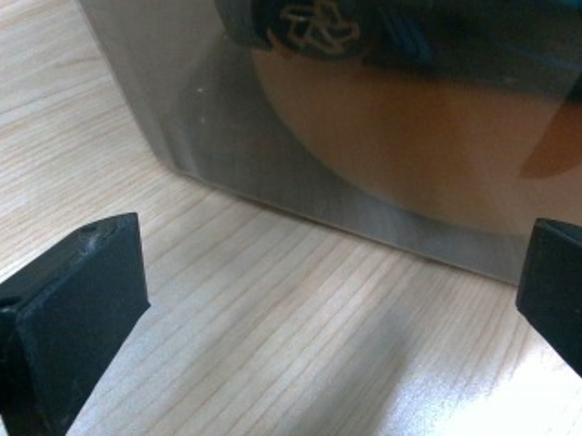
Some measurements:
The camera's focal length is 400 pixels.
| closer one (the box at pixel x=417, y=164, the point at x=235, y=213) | box at pixel x=417, y=164 |
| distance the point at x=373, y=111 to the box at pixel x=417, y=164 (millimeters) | 18 |
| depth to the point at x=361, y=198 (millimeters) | 117 |
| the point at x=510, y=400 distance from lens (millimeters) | 125 |
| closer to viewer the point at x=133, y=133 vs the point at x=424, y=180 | point at x=424, y=180 |
